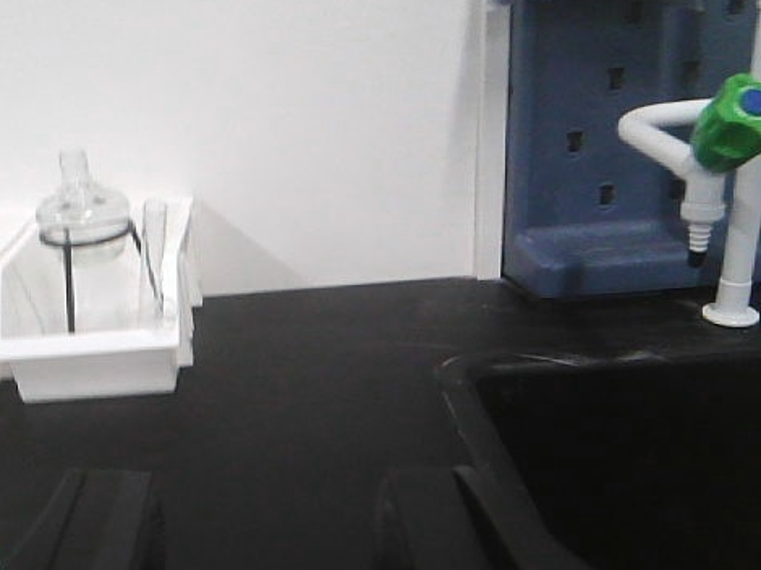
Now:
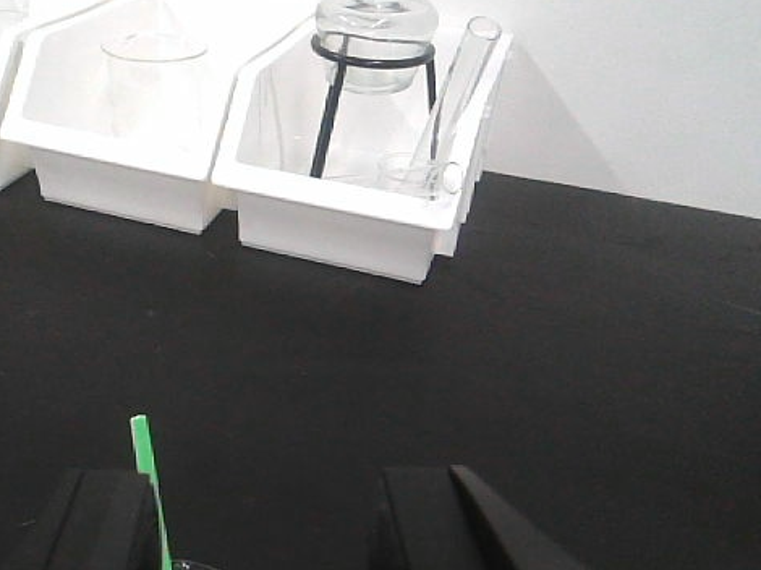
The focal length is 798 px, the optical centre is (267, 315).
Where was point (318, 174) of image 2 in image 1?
[72, 330]
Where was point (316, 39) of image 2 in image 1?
[42, 235]
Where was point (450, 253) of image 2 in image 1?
[191, 363]
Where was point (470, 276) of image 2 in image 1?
[207, 375]
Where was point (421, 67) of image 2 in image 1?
[128, 235]
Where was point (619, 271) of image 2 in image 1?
[312, 342]
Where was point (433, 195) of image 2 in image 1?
[161, 323]
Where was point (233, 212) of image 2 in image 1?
[11, 380]
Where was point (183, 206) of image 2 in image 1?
out of view
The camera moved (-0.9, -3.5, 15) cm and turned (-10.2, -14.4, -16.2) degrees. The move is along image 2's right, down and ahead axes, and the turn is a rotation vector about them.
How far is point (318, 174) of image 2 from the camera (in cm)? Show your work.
Same point in image 1: (72, 330)
Lens distortion: small
Corrected for the turn = (72, 330) rotated by (10.2, 14.4, 16.2) degrees = (296, 163)
Parallax in x = 296 - 318 = -22 px
Pixels from centre = 296 - 267 = 29 px
Depth = (focal length × move right - pixels from centre × move ahead) / parallax = (798 × (-0.9) - 29 × 15) / (-22) = (-718.2 - 435) / (-22) = -1153.2 / (-22) = 52.4 cm
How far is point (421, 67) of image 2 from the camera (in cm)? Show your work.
Same point in image 1: (128, 235)
Lens distortion: small
Corrected for the turn = (128, 235) rotated by (10.2, 14.4, 16.2) degrees = (376, 81)
Parallax in x = 376 - 421 = -45 px
Pixels from centre = 376 - 267 = 109 px
Depth = (focal length × move right - pixels from centre × move ahead) / parallax = (798 × (-0.9) - 109 × 15) / (-45) = (-718.2 - 1635) / (-45) = -2353.2 / (-45) = 52.3 cm
